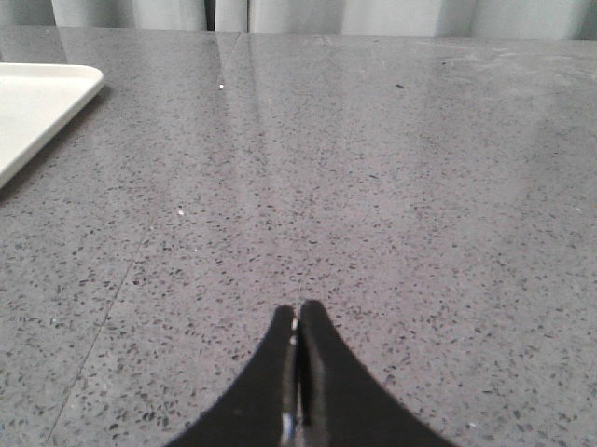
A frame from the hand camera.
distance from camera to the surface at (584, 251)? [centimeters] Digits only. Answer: 22.9
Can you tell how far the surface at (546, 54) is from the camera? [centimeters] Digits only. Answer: 52.3
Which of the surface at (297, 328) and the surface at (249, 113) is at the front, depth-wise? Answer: surface at (297, 328)
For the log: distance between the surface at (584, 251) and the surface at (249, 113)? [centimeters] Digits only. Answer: 24.5
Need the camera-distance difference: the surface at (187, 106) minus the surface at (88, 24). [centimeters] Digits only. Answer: -21.4
